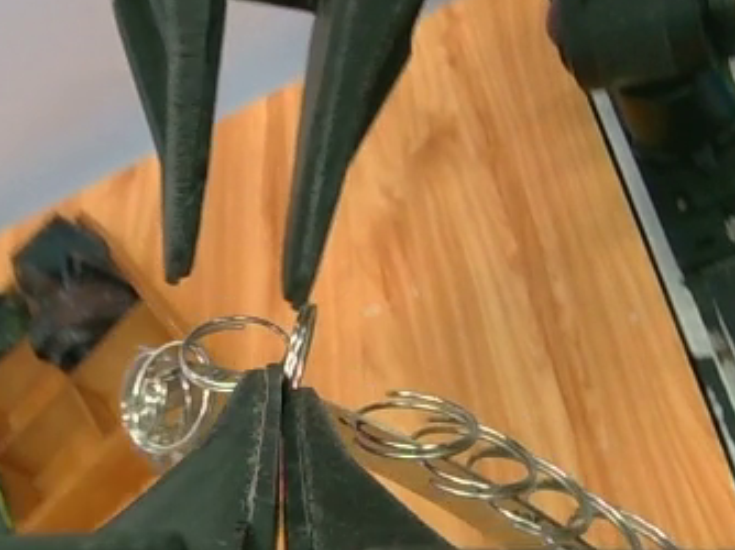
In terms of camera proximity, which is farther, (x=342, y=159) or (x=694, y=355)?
(x=694, y=355)

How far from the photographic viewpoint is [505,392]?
0.51 meters

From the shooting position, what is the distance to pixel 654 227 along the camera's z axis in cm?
52.9

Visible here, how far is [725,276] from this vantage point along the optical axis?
493 mm

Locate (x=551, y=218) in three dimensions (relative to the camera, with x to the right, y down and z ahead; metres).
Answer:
(0.117, -0.036, 0.571)

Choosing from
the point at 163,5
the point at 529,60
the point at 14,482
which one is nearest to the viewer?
the point at 163,5

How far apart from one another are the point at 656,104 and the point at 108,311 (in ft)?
1.31

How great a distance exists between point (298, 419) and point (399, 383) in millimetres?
436

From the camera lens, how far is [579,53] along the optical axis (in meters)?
0.46

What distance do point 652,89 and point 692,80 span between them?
2.0 cm

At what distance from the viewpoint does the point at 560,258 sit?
54.9cm

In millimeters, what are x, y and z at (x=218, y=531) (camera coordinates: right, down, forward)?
(-14, 24, 79)

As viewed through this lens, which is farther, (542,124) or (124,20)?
(542,124)

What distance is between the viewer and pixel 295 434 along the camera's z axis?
0.11 metres

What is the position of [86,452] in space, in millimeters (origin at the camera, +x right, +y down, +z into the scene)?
(-216, 136, 641)

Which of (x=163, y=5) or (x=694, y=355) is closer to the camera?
(x=163, y=5)

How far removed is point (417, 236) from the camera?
2.026 feet

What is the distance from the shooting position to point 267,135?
0.77 meters

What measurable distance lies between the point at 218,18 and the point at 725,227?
421mm

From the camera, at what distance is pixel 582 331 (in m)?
0.51

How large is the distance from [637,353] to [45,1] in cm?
60.4

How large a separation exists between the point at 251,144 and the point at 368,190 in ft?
0.52

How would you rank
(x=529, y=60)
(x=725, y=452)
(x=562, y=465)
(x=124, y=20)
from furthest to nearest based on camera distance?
(x=529, y=60)
(x=562, y=465)
(x=725, y=452)
(x=124, y=20)
